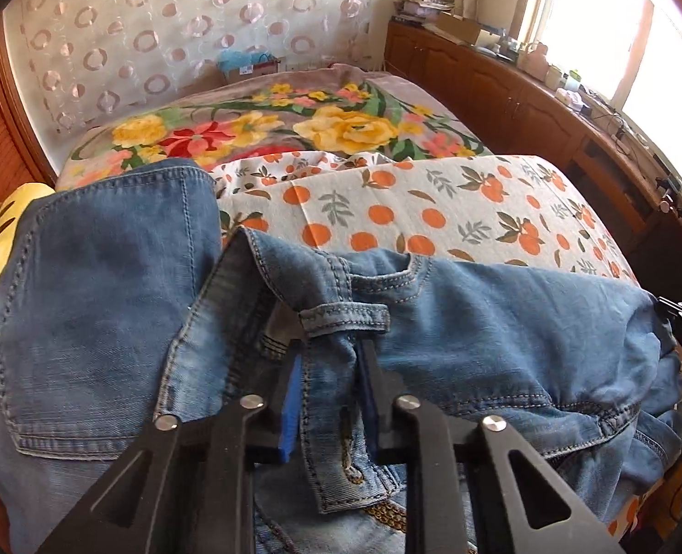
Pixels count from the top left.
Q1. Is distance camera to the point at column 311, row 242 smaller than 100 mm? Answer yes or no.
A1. no

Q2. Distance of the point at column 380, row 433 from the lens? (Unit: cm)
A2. Its depth is about 6.8 cm.

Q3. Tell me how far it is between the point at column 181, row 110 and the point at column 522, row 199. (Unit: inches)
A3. It's about 39.5 in.

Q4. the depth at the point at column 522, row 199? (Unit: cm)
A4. The depth is 25.3 cm.

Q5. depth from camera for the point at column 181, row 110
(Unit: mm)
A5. Roughly 737 mm from the viewpoint.

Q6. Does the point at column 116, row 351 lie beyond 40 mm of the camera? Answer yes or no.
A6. yes

